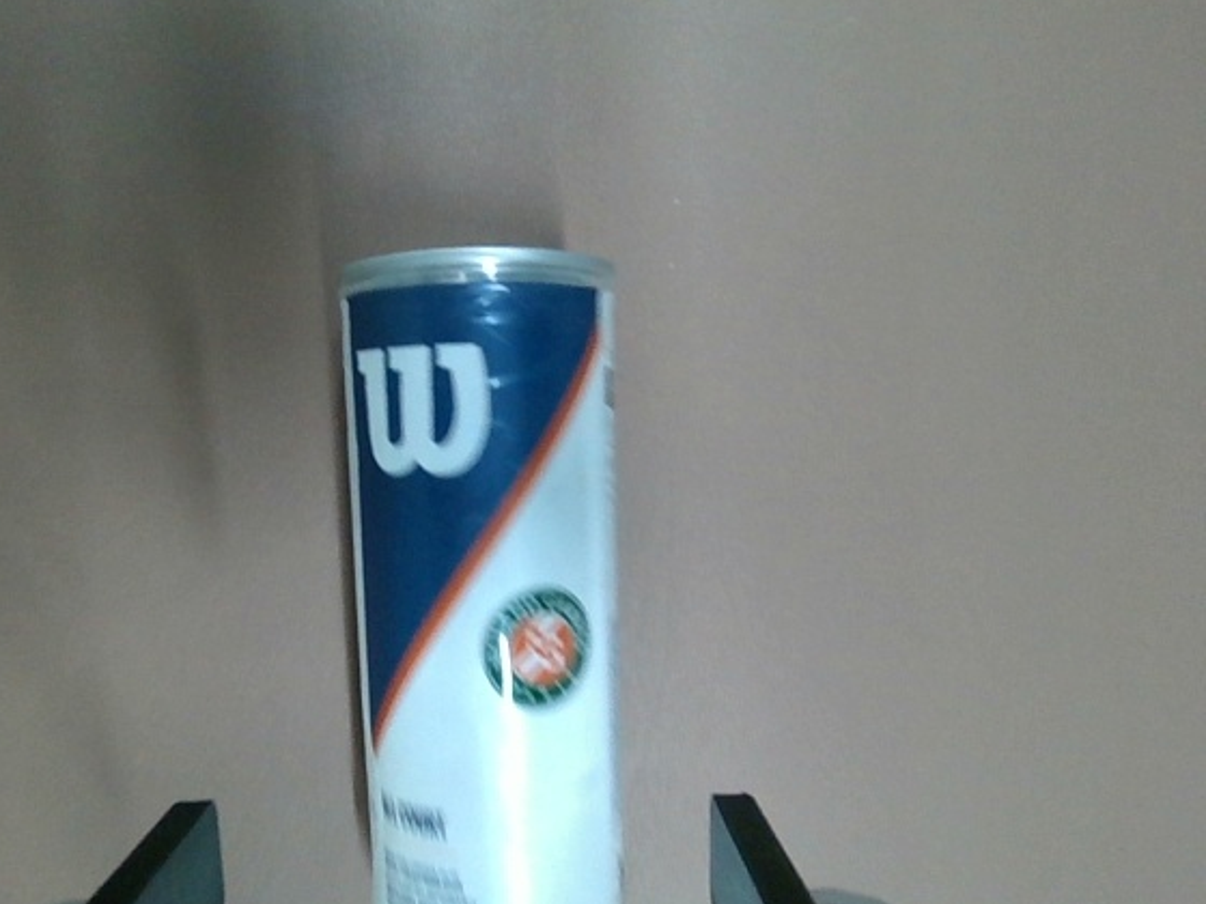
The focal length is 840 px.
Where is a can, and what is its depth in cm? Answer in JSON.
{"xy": [477, 345], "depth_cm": 18.5}
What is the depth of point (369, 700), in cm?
21.4
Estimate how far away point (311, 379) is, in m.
0.24
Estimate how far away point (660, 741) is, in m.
0.27
